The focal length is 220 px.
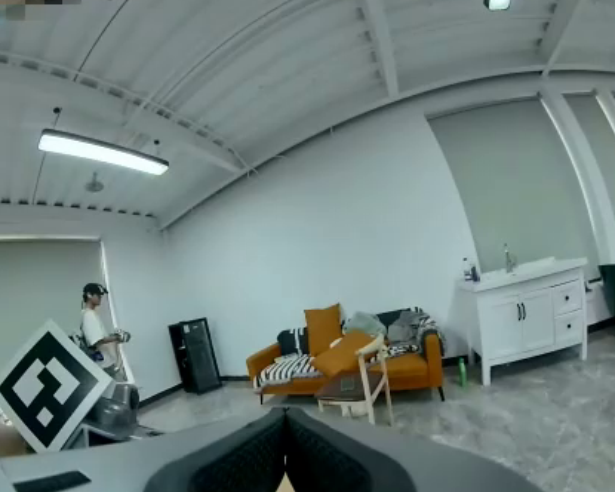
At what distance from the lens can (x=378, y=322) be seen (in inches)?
76.39

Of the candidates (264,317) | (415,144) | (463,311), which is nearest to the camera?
(463,311)

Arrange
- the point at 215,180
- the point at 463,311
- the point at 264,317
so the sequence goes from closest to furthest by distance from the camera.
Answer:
1. the point at 463,311
2. the point at 264,317
3. the point at 215,180

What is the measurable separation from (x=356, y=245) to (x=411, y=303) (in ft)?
2.563

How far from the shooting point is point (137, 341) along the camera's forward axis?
2404 millimetres

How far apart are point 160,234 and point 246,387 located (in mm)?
2879

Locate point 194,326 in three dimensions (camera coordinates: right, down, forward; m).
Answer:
(-1.538, 1.054, 2.656)

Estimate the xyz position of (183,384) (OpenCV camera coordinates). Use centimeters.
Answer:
(-183.9, 197.3, 254.4)

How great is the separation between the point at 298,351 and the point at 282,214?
159.7cm

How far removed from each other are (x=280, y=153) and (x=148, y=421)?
3562mm

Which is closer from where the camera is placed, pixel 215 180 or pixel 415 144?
pixel 415 144

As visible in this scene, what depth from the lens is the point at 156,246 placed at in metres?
3.260

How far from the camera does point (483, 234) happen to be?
1868mm

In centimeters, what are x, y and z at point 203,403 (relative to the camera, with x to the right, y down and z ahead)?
(-122.7, 182.4, 202.2)

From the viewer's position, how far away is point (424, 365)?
132.3 cm

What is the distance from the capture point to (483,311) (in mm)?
1382

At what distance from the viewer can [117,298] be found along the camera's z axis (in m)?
2.420

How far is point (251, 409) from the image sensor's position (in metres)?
1.760

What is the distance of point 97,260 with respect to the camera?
242.0 centimetres

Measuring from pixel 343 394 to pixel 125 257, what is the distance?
345.3cm

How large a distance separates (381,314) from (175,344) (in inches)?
109.32

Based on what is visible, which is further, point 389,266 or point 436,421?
point 389,266
